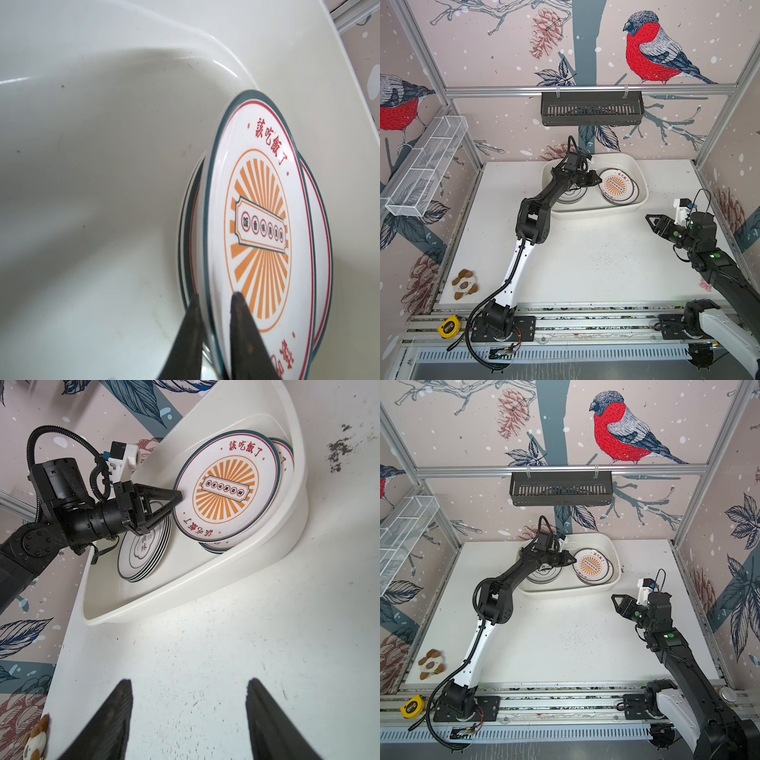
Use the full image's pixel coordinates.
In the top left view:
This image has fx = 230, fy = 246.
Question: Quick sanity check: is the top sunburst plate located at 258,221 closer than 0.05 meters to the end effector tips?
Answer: no

